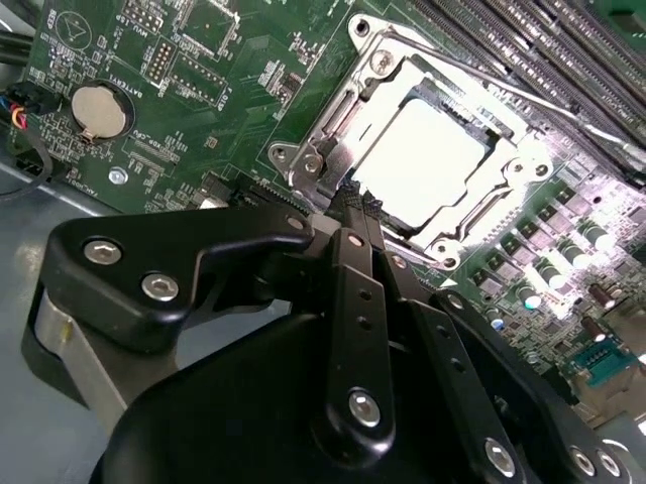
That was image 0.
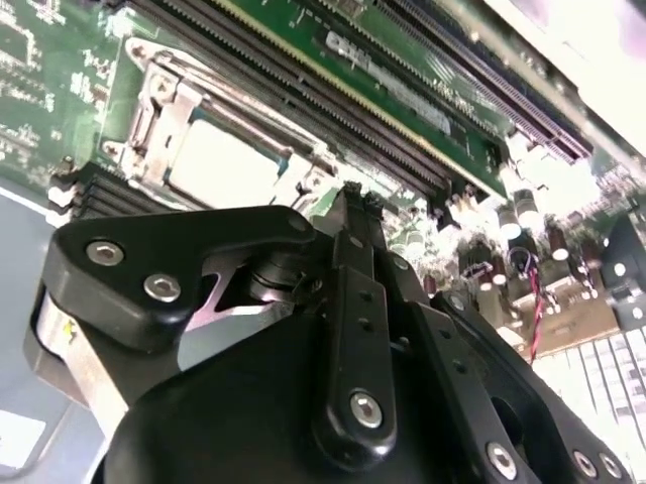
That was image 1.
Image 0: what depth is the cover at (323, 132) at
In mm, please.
154 mm
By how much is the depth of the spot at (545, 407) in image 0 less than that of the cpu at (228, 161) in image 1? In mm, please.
80 mm
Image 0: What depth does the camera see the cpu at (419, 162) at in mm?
157 mm
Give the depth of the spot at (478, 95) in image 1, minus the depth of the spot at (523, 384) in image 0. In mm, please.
43 mm
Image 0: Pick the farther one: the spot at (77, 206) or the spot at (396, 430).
the spot at (77, 206)
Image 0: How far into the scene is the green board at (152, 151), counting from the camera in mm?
164 mm
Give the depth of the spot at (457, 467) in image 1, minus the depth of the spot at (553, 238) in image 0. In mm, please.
-116 mm
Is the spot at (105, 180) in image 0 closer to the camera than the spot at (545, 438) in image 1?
no
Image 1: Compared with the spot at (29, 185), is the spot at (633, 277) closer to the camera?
yes
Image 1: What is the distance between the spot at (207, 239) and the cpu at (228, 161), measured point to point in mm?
83 mm
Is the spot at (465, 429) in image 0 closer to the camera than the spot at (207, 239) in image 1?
yes
